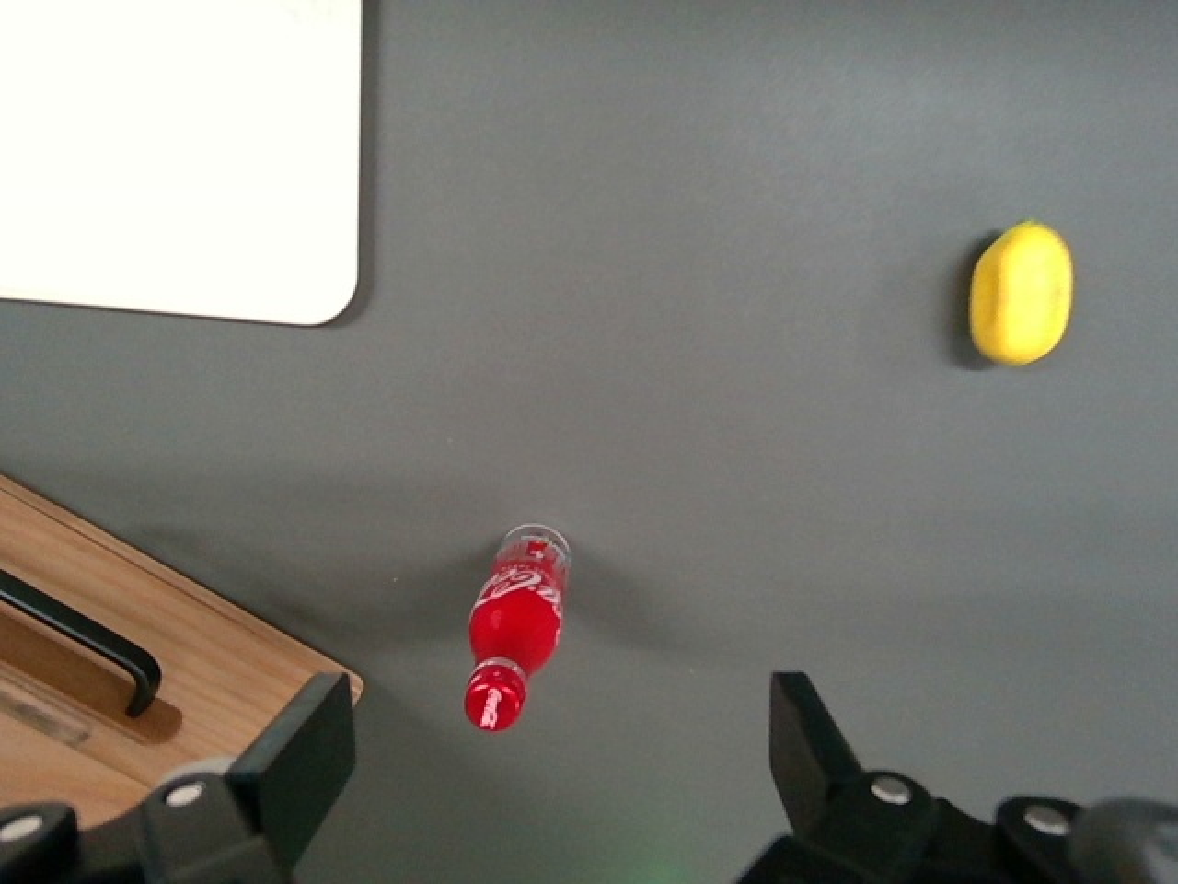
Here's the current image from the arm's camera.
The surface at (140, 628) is 6cm above the table.
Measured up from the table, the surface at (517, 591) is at 10cm.
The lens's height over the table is 47cm.
